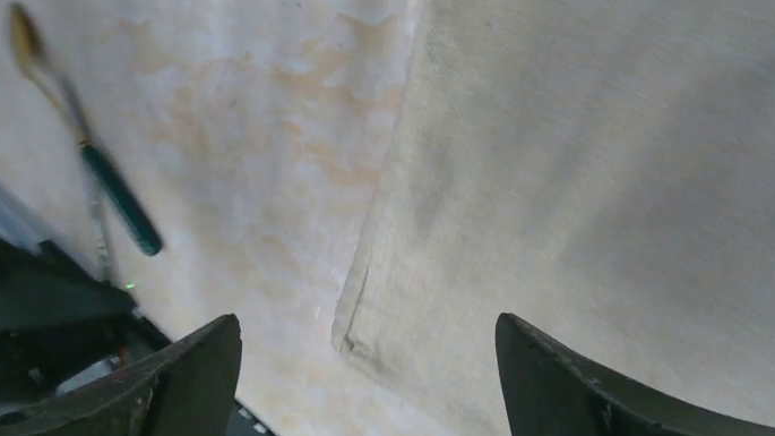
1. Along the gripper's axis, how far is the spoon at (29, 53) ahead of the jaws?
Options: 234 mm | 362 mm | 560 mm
234 mm
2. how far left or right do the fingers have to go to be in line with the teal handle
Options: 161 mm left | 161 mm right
161 mm left
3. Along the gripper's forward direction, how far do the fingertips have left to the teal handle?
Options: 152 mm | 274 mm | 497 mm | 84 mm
152 mm
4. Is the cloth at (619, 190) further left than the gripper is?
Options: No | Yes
No
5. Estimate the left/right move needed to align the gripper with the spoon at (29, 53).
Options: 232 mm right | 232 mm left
232 mm left
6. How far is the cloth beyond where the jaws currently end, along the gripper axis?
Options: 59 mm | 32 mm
32 mm
